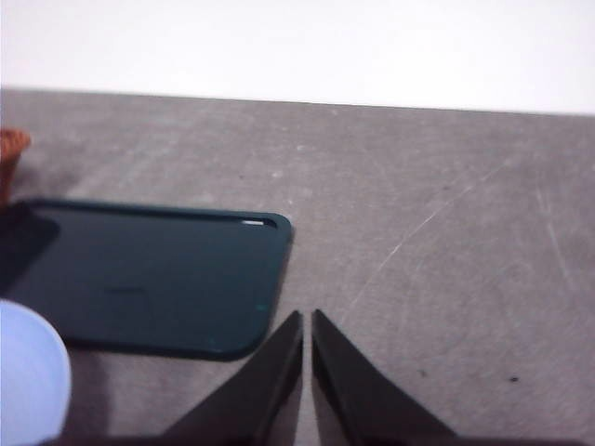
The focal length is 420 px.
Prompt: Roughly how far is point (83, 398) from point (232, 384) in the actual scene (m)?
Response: 0.207 m

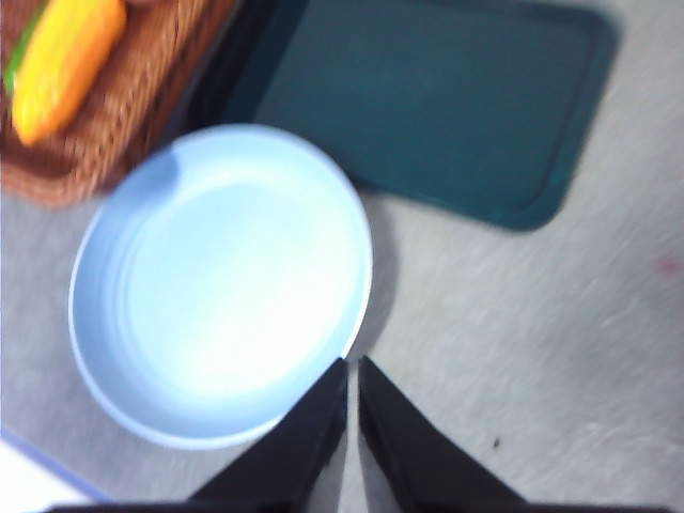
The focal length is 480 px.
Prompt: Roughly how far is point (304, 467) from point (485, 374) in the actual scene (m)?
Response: 0.216 m

